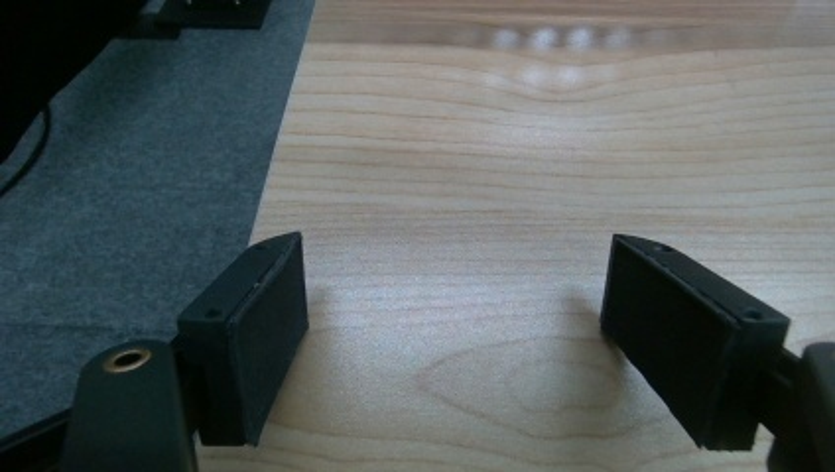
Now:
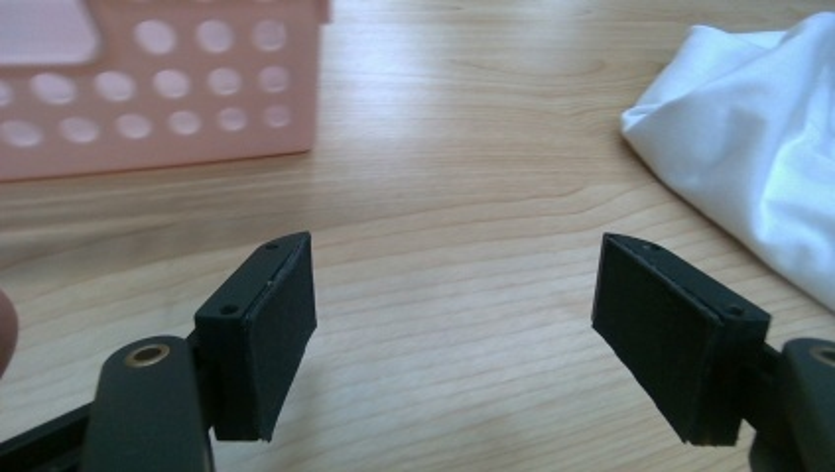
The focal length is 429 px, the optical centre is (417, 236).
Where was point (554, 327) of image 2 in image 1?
out of view
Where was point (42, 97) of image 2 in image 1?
out of view
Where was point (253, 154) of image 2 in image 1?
out of view
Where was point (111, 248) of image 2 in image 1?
[658, 37]
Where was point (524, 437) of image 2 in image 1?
out of view
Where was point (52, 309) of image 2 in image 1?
[634, 72]
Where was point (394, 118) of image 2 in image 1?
out of view
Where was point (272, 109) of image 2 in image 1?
out of view
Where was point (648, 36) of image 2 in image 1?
out of view
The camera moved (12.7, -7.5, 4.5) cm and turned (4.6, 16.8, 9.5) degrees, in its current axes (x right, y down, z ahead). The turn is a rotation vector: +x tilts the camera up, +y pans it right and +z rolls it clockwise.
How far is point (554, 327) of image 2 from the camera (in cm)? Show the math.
Same point in image 1: out of view, so can't triangulate
Depth ~ 14.6 cm
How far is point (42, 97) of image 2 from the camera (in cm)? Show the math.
Same point in image 1: out of view, so can't triangulate
Depth ~ 12.2 cm
